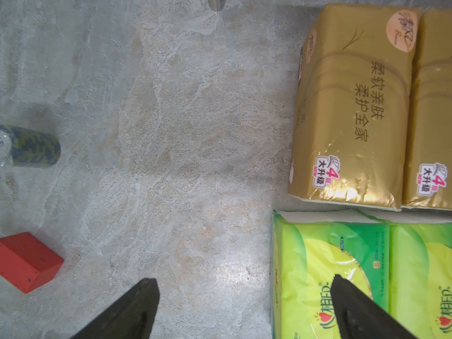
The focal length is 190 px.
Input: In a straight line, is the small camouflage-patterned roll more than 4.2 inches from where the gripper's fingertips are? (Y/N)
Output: Y
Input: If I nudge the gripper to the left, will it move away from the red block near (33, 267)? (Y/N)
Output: N
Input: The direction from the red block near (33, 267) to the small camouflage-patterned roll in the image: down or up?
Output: Up
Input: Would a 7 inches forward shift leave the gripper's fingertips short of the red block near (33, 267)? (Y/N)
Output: N
